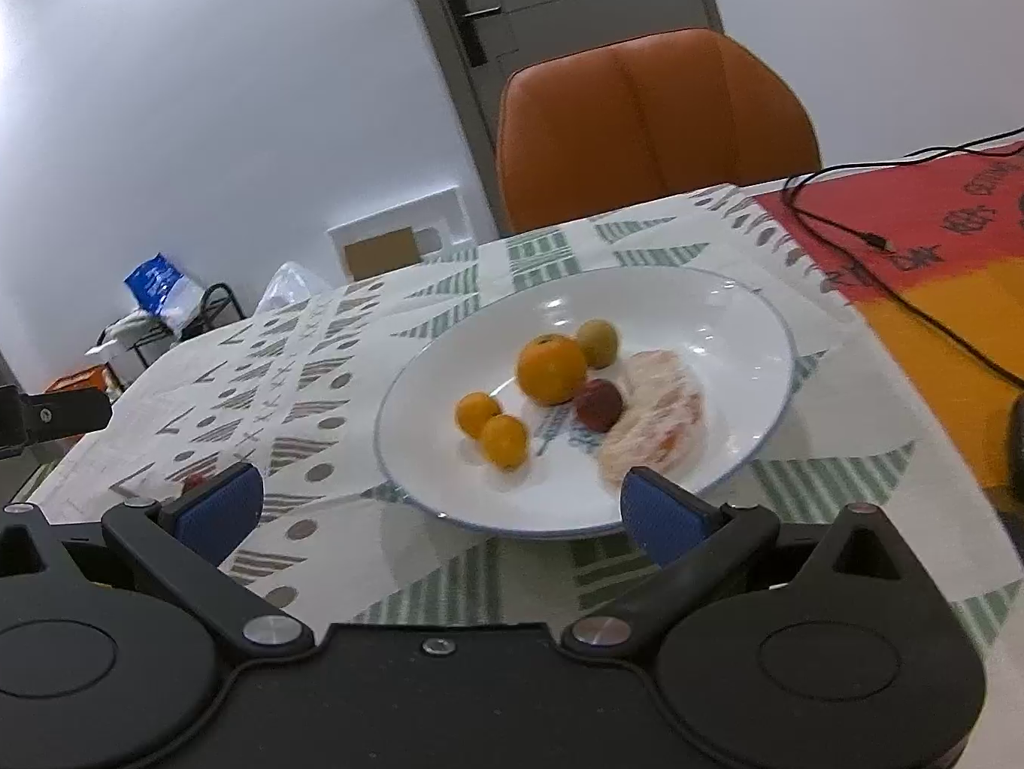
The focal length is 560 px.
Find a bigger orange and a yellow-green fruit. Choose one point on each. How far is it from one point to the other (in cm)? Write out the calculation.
Bigger orange: pixel (549, 372), depth ≈ 28.6 cm
Yellow-green fruit: pixel (595, 338), depth ≈ 30.1 cm
Difference in the image plane ≈ 3.4 cm
Depth difference = 30.1 − 28.6 = 1.5 cm
Straight-line distance = √(difference in the image plane² + depth difference²) = √(3.4² + 1.5²) = 3.7 cm
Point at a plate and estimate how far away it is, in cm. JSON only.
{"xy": [725, 331], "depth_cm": 26.6}
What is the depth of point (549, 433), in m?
0.28
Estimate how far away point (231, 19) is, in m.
1.53
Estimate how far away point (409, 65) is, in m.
1.58
